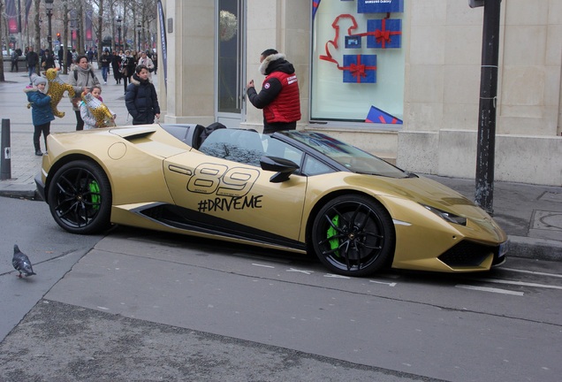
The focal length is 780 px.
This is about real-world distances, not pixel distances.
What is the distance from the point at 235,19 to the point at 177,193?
9.53 metres

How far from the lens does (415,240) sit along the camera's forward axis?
6414 millimetres

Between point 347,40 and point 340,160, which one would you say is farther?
point 347,40

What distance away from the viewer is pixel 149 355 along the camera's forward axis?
4637 millimetres

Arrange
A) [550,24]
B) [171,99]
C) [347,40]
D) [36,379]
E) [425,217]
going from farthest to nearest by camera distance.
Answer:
[171,99] > [347,40] > [550,24] > [425,217] > [36,379]

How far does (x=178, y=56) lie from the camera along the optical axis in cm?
1695

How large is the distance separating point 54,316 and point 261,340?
1.49 metres

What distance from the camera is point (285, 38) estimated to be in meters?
14.2

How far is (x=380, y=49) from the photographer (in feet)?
45.1

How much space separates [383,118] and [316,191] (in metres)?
7.30

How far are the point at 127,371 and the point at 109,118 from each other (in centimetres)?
810

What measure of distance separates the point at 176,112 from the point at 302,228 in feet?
35.0

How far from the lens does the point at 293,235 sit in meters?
6.92

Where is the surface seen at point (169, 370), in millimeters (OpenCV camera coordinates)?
(-636, 1018, 4418)

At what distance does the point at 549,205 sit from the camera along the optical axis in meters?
10.2

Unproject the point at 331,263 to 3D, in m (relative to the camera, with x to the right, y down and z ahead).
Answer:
(0.44, 0.63, 6.74)

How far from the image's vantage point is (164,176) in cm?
755

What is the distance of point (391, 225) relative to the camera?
649 cm

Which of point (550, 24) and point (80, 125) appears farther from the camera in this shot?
point (80, 125)

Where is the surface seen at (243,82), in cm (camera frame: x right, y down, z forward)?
(-77, -223, 1602)

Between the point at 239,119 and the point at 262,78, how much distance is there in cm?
195

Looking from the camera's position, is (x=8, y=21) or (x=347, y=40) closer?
(x=347, y=40)

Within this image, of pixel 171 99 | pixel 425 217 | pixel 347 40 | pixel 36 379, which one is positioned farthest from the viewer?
pixel 171 99
